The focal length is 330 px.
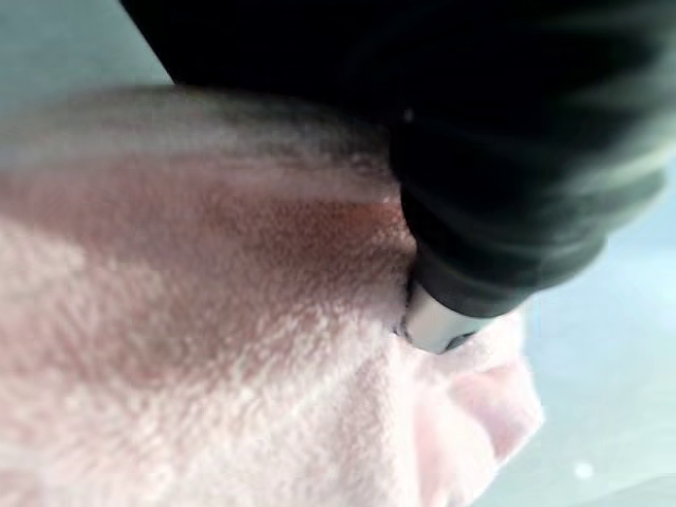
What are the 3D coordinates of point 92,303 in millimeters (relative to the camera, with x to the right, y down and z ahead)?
(-70, 9, 92)

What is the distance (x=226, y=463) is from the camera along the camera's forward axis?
0.335ft

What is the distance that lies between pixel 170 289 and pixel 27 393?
40mm

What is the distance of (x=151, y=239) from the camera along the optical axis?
100mm

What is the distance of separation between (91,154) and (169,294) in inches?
1.89

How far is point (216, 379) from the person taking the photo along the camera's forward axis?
0.10 meters

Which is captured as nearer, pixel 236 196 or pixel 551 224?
pixel 551 224

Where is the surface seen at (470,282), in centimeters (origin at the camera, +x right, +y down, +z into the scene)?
(3.3, 0.3, 8.8)

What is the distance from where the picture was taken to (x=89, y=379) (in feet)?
0.29

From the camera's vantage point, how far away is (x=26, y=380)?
0.268 feet

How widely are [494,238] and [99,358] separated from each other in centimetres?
10.5

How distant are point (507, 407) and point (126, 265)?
16.0 cm

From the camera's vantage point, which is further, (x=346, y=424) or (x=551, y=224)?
(x=346, y=424)

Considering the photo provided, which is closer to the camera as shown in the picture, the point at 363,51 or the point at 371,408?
the point at 363,51

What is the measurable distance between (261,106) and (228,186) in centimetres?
2.7

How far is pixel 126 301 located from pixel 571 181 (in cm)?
11.2

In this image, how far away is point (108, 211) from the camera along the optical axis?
98 mm

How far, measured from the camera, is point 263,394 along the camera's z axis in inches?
4.01

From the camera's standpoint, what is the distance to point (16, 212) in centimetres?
9.1

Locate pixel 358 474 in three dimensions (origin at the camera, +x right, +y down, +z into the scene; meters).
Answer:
(0.004, 0.062, 0.102)

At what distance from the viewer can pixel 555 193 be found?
6.2 cm
